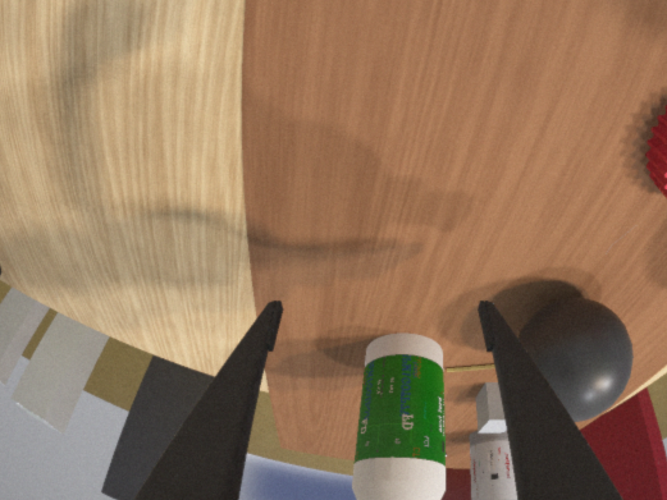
(1) depth check: point (574, 56) vs the hex key at (470, 367), which is farther
Solution: the hex key at (470, 367)
(2) Which one is less deep in the scene, the ball at (580, 353) or the bottle at (401, 437)?
Solution: the ball
(3) distance camera the block at (489, 409)
Roughly is fine.
Solution: ~9 in
(4) Depth to point (196, 174), please. Roughly is fine.
Solution: ~6 in
(5) Find the real distance, not the image one, between the hex key at (470, 367) and the ball at (580, 353). Roughly is fine.
Solution: ~4 in
(6) camera to point (360, 243) distance pls
Roughly is fine.
Solution: ~7 in
